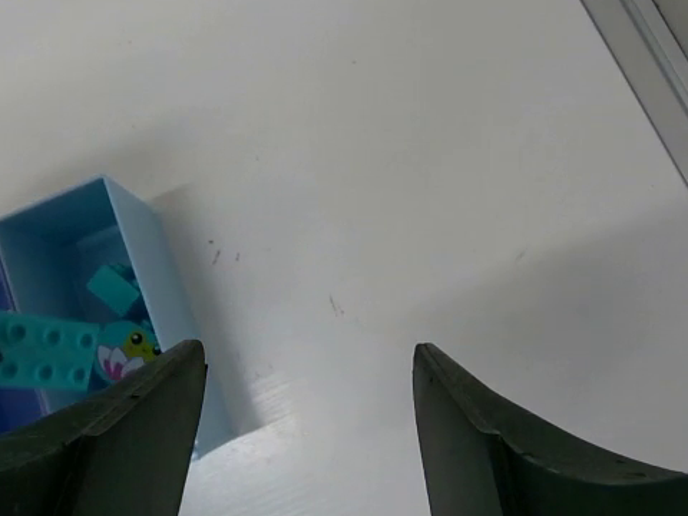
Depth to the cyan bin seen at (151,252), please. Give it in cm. 33.9
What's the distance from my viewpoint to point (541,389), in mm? 343
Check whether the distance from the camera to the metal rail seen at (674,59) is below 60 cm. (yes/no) yes
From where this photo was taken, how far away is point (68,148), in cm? 39.8
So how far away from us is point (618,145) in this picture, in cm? 36.6
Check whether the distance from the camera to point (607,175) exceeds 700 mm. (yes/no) no
